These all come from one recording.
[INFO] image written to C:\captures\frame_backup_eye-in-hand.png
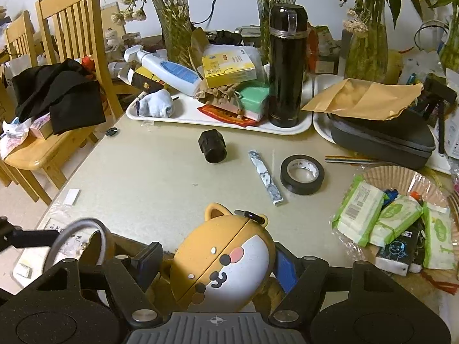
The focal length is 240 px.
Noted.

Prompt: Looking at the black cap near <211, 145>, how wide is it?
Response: About 1.7in

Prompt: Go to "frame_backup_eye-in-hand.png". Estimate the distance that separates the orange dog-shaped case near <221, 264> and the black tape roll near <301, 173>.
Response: About 12.3in

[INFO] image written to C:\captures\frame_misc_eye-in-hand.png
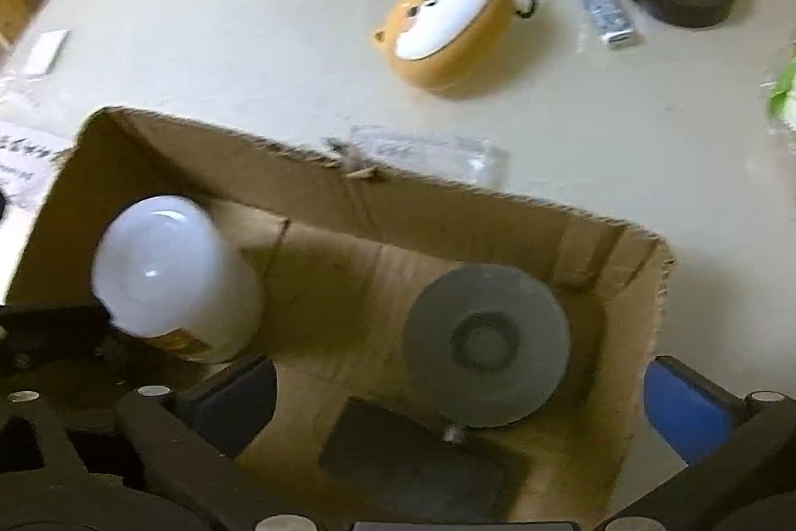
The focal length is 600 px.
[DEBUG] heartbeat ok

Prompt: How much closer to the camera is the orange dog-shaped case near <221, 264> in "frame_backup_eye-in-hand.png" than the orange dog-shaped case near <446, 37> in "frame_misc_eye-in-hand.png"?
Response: 5.9in

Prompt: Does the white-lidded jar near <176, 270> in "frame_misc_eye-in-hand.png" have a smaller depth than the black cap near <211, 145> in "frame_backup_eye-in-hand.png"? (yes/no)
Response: Yes

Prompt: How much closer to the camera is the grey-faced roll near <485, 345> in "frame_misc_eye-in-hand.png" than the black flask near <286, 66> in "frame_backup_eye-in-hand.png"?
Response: 6.2in

